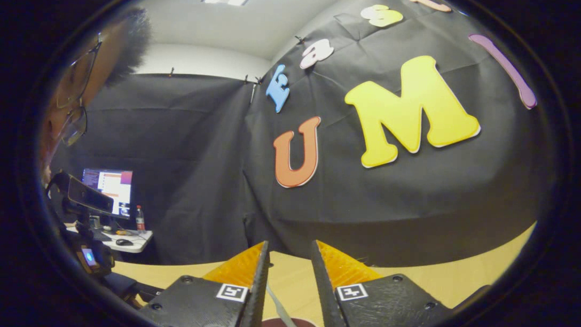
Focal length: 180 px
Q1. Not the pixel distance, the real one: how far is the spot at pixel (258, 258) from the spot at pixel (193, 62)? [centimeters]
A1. 221.2

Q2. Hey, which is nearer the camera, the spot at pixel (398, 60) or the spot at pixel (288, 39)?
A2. spot at pixel (398, 60)

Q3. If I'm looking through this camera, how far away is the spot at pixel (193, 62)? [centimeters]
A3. 140.4

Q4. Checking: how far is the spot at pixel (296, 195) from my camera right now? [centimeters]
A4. 66.6

